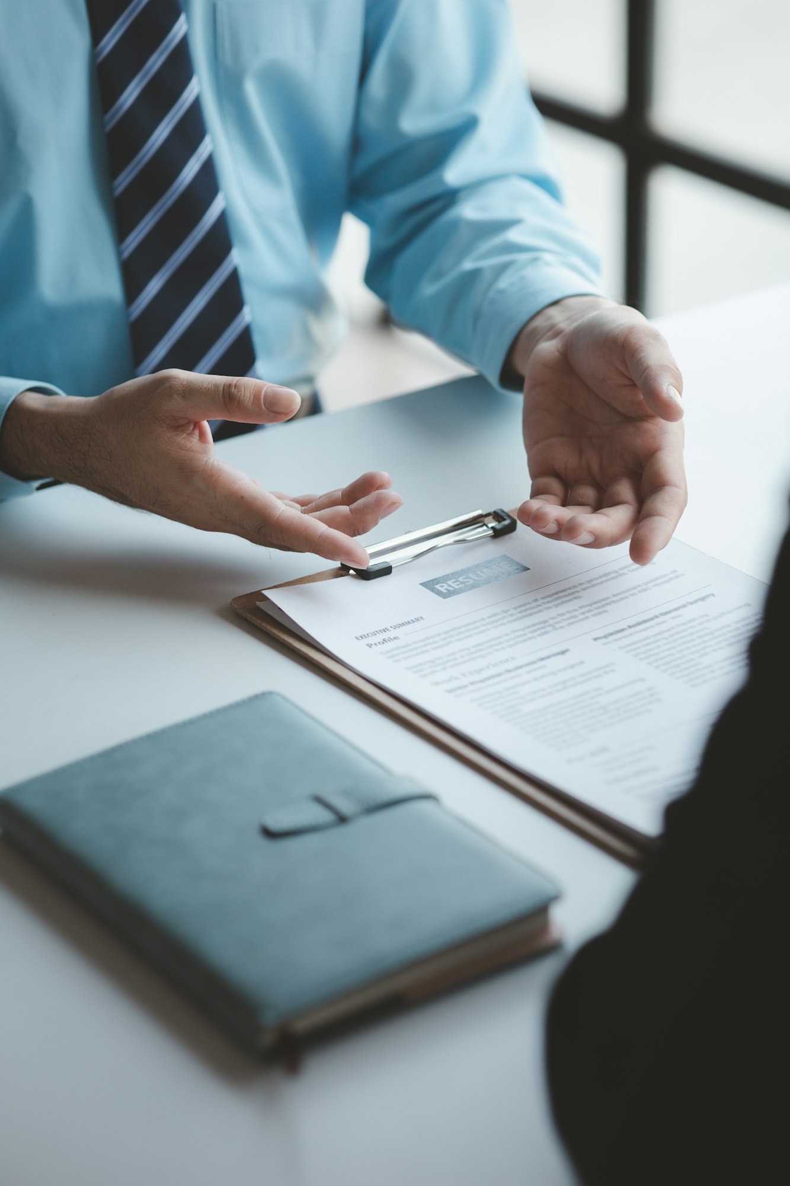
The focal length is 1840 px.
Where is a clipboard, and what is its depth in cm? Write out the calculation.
Location: (416, 717)
Opposite edges: (335, 568), (626, 863)
Span in the image = √((626 − 335)² + (863 − 568)²) = 414 px
True span ≈ 20.7 cm
Depth = focal length × true span ÷ span in the image = 1840 × 20.7 ÷ 414 = 92.0 cm
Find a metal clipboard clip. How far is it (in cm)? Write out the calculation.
Location: (433, 541)
Opposite edges: (343, 570), (511, 515)
Span in the image = √((511 − 343)² + (570 − 515)²) = 177 px
True span ≈ 10.2 cm
Depth = focal length × true span ÷ span in the image = 1840 × 10.2 ÷ 177 = 106.0 cm
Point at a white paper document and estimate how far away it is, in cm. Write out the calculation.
Location: (552, 657)
Opposite edges: (260, 603), (733, 689)
Span in the image = √((733 − 260)² + (689 − 603)²) = 481 px
True span ≈ 24.9 cm
Depth = focal length × true span ÷ span in the image = 1840 × 24.9 ÷ 481 = 95.3 cm
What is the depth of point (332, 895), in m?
0.776
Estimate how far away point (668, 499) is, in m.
1.038
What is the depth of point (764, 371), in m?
1.257
